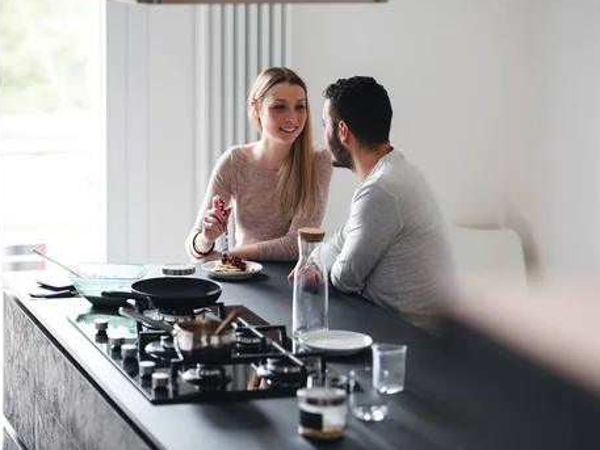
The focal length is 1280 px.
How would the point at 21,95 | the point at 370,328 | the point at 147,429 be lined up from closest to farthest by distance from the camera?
the point at 147,429, the point at 370,328, the point at 21,95

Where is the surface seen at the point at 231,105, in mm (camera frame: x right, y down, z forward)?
(-268, -470, 5022)

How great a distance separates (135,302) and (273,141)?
1.15 meters

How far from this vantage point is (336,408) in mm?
2313

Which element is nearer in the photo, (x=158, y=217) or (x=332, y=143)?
(x=332, y=143)

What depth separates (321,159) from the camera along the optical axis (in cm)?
442

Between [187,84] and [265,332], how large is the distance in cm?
216

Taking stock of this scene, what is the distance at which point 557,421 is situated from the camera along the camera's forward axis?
2434 mm

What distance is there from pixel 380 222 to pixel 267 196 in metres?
0.99

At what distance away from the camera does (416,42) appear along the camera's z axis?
17.6 ft

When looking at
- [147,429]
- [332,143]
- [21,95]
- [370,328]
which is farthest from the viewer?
[21,95]

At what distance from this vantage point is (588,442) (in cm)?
231

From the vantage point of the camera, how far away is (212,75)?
5.01 meters

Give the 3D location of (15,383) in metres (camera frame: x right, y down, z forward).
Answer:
(-0.85, 0.47, 3.83)

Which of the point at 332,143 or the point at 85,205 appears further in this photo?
the point at 85,205

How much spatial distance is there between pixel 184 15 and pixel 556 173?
1.62 meters

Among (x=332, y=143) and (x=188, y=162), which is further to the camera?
(x=188, y=162)

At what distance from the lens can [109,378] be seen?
9.17 ft

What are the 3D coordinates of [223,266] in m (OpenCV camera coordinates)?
(-0.23, 0.13, 3.90)

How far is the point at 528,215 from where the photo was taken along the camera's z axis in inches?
212

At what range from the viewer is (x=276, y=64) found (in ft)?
16.6

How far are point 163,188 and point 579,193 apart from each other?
5.41 feet

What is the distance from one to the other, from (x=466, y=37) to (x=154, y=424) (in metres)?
3.36
